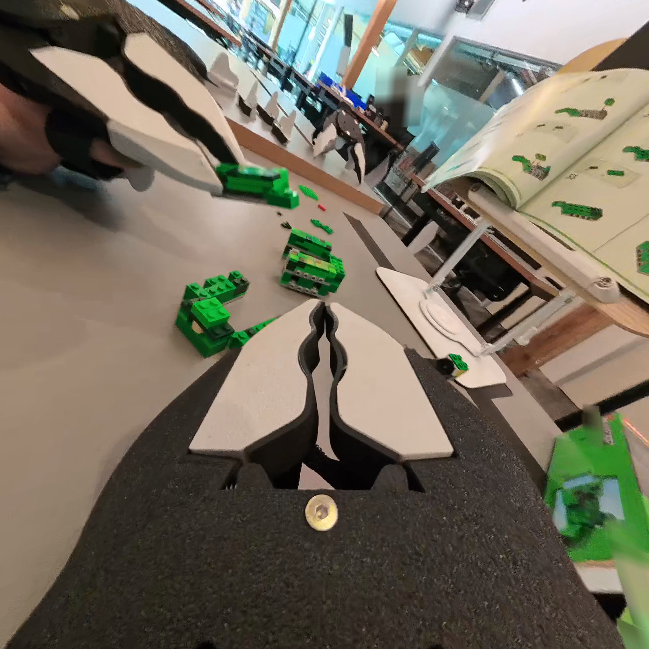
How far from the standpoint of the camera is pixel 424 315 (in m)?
0.408

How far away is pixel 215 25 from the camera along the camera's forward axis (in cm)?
187.2

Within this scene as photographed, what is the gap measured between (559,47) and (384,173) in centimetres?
260.6

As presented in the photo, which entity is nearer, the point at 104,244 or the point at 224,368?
the point at 224,368

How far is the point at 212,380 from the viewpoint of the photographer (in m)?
0.082

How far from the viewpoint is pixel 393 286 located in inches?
16.78

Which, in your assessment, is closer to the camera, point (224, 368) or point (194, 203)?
point (224, 368)

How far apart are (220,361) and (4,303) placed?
0.134 m

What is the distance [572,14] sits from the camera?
316.2 centimetres

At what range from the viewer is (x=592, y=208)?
287 millimetres

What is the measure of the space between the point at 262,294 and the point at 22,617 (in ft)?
0.670

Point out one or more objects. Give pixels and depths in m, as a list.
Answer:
- green assembly (258,184): 0.154 m

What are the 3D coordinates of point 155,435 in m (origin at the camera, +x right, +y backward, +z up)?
(-0.041, -0.067, -0.027)

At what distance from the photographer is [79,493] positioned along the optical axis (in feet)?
0.345

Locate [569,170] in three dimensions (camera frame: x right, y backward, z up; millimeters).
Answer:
(280, -312, 176)

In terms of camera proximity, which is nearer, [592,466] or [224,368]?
[224,368]

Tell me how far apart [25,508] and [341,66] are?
401.2 centimetres

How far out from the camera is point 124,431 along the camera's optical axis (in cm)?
12.6
